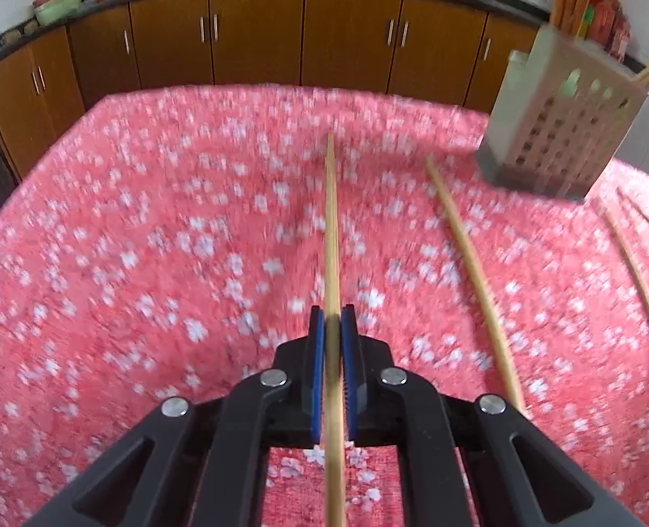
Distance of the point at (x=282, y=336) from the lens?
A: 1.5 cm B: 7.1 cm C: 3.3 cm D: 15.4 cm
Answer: D
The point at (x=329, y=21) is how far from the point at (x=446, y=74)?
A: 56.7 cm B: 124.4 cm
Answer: A
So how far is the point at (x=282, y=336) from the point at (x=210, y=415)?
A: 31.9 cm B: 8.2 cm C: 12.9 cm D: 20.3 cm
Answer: B
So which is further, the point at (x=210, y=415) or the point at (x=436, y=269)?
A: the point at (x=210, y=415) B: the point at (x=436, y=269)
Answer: B
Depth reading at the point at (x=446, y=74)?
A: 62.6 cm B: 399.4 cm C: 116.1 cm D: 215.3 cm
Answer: C
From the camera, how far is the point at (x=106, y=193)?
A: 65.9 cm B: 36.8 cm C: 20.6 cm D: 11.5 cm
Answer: C
